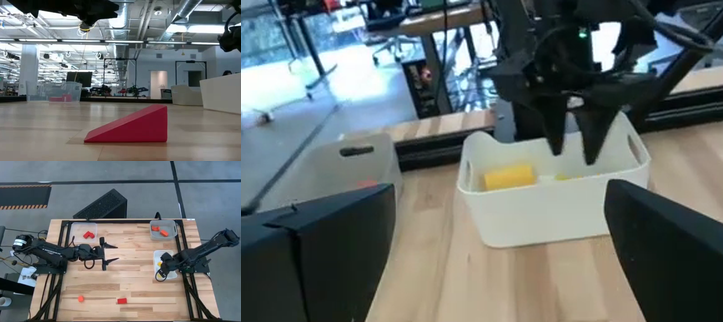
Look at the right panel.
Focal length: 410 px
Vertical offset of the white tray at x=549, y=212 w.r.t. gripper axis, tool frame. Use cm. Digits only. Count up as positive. -16.9
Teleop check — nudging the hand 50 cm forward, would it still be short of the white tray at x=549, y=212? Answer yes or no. no
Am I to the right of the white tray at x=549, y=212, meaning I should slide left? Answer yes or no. no
